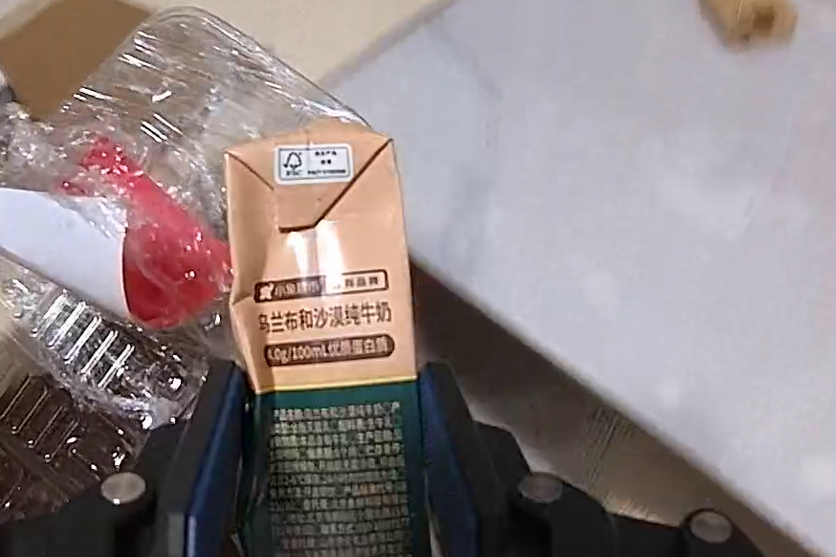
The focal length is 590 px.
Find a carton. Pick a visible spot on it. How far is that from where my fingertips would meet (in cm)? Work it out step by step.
Where the fingertips would meet: at (337, 383), depth ~ 12.9 cm
Carton: at (335, 508), depth ~ 10.2 cm
Ahead = object depth - fingertip depth = 10.2 - 12.9 = -2.7 cm
Right of the fingertips ~ -0.1 cm
Down from the fingertips ~ 1.8 cm
Straight-line distance = sqrt(ahead**2 + right**2 + down**2) = sqrt((-2.7)**2 + (-0.1)**2 + 1.8**2) = 3.2 cm
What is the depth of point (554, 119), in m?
0.311
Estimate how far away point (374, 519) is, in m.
0.102
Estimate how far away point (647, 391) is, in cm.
20.3
